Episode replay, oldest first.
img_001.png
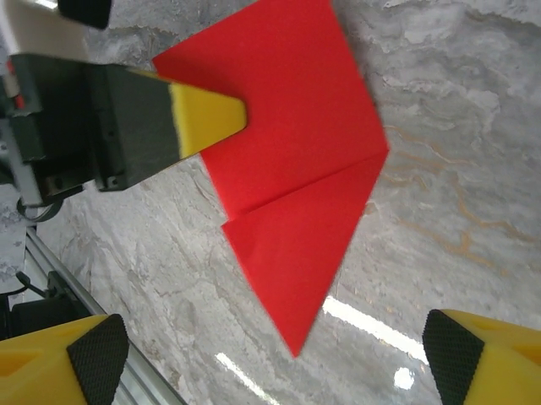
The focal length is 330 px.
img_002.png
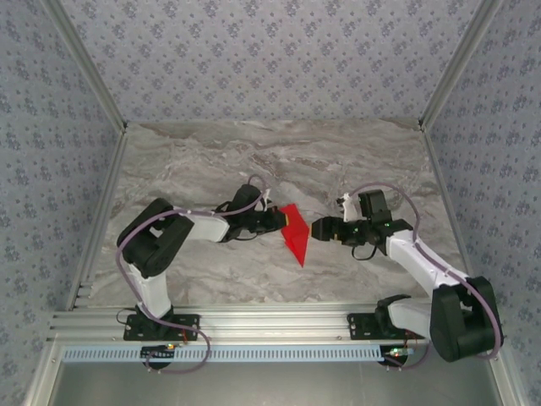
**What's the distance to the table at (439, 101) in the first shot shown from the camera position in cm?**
approx. 14.5 cm

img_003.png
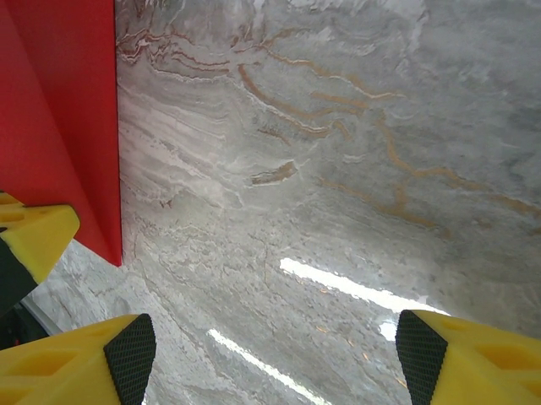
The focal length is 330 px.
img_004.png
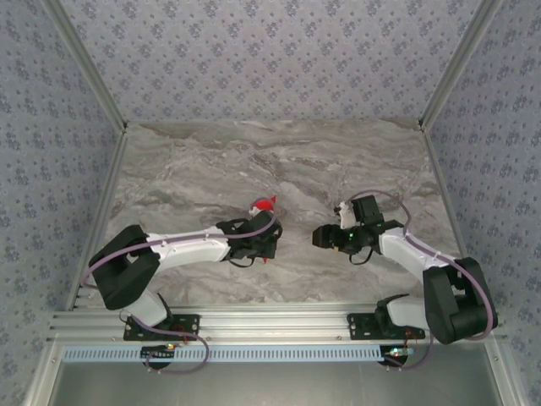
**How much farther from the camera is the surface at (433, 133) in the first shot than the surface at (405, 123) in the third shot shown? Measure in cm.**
4.3 cm

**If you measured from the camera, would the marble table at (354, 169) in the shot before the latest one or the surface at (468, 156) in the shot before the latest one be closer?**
the surface at (468, 156) in the shot before the latest one

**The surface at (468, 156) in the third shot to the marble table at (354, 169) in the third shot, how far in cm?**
approx. 3.5 cm

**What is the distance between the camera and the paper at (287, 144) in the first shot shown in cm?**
approx. 17.6 cm

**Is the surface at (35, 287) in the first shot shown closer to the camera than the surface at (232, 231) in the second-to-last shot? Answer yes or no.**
no

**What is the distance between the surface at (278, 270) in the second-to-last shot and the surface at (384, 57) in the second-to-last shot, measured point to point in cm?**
approx. 9.2 cm

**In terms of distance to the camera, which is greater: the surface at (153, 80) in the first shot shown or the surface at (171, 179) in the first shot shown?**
the surface at (171, 179) in the first shot shown

